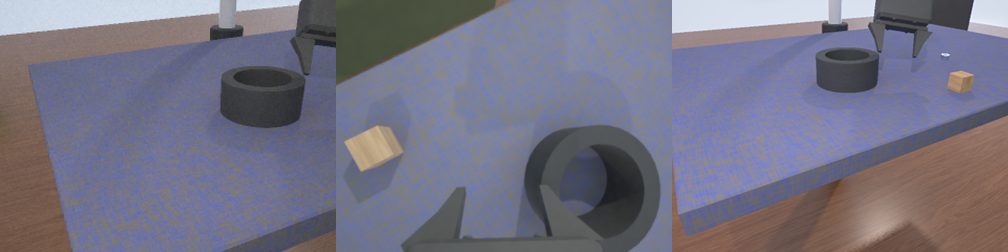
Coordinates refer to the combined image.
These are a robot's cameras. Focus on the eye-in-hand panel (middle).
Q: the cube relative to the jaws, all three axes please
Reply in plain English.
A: Travel 10.0 cm left, 2.2 cm up and 2.5 cm forward.
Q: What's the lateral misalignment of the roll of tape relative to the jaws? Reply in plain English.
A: Just about 11.7 cm right.
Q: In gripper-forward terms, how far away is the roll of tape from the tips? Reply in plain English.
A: Around 3.1 cm forward.
